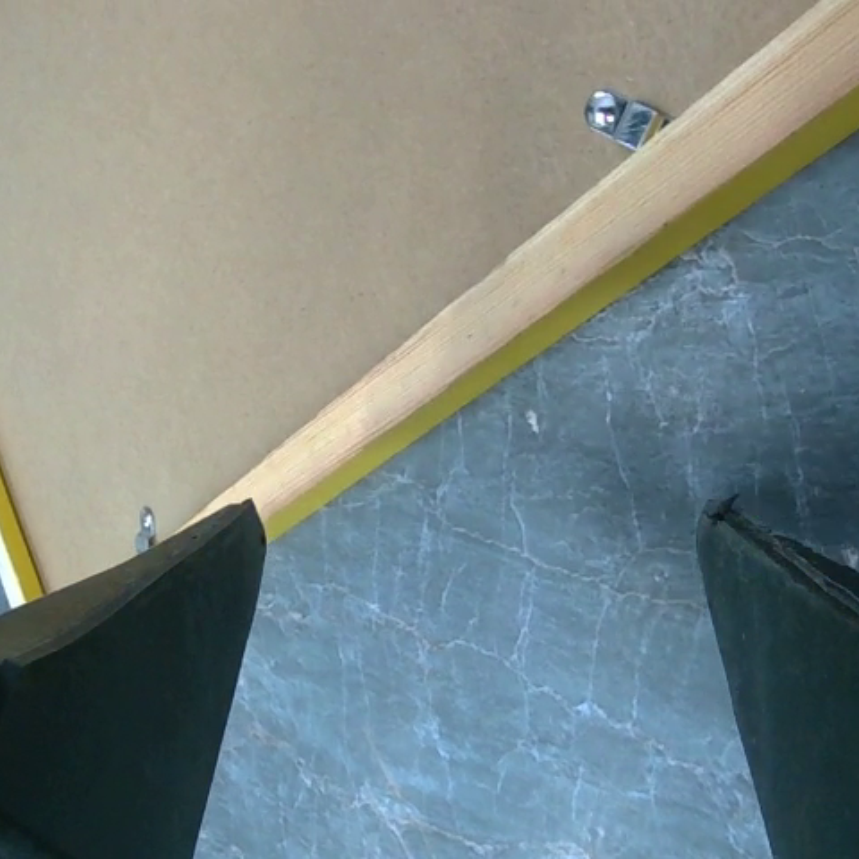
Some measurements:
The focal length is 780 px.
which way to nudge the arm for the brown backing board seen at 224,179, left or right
Left.
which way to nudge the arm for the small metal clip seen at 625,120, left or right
Right.
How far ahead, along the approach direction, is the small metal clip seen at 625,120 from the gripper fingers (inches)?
Around 2.6 inches.
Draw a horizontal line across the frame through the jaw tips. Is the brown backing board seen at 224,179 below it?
No.
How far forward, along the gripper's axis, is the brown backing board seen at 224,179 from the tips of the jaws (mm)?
Around 122 millimeters.
